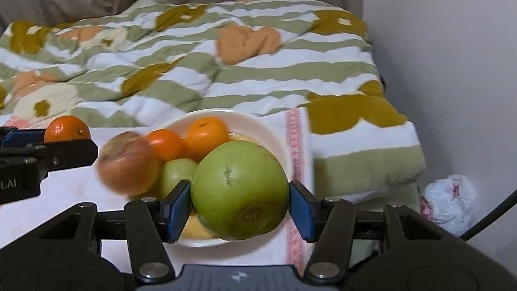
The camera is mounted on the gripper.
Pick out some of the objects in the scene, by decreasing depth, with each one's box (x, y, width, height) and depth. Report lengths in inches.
white plastic bag: [422, 174, 53, 62], 20.7 in
white plate: [162, 109, 131, 138], 15.3 in
orange fruit: [184, 117, 45, 45], 13.8 in
orange fruit: [146, 129, 40, 33], 13.6 in
red apple: [96, 131, 65, 65], 10.5 in
orange fruit: [44, 115, 47, 27], 7.0 in

